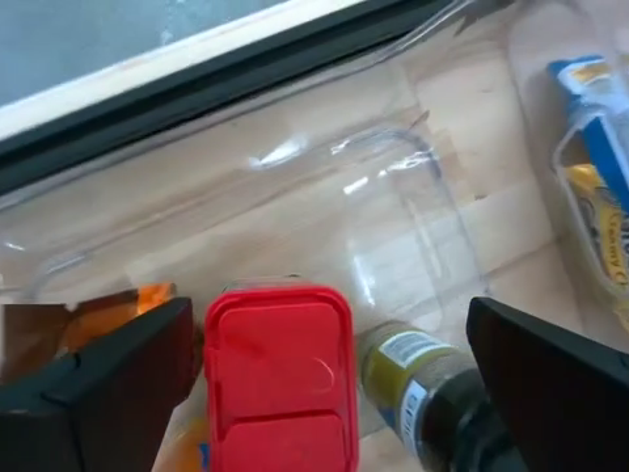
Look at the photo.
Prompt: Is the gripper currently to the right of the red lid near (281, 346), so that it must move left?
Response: Yes.

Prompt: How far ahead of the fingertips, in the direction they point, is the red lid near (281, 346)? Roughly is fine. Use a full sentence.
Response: Counting only the direction the gripper points, the red lid near (281, 346) is ahead of the jaw tips by 17 millimeters.

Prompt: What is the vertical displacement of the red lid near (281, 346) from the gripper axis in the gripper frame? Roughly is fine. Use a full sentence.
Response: Relative to where the jaws point in the wrist view, the red lid near (281, 346) is 21 millimeters down.

